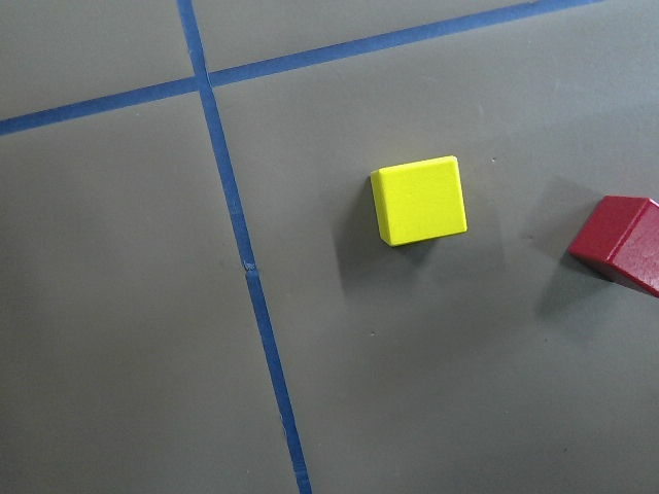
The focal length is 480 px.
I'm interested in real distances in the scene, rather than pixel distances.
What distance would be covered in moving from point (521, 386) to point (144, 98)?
0.34 metres

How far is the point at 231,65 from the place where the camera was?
32.9 centimetres

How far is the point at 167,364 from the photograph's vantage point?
35.2cm

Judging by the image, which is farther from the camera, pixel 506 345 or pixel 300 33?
pixel 506 345

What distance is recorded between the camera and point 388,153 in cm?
34.0

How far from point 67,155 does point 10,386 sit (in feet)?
0.57

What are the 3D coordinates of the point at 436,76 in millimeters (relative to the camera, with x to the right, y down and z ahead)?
(74, -121, 335)

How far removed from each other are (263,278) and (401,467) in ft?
0.59

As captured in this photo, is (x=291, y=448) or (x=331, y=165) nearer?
(x=331, y=165)

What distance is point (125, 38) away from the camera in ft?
1.06

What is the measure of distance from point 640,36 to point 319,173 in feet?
0.81

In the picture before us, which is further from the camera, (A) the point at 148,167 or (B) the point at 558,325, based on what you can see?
(B) the point at 558,325

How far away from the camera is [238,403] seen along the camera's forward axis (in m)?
0.36

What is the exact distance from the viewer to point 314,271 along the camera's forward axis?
34.8 cm

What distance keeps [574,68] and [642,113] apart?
60mm

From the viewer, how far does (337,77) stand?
333mm

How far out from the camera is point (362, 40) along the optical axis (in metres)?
0.33

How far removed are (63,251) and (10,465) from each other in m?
0.17

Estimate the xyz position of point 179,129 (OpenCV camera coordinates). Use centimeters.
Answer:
(-10.4, -8.4, 33.2)

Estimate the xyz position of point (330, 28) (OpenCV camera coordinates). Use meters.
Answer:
(0.000, -0.152, 0.328)

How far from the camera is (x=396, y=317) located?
1.163 ft
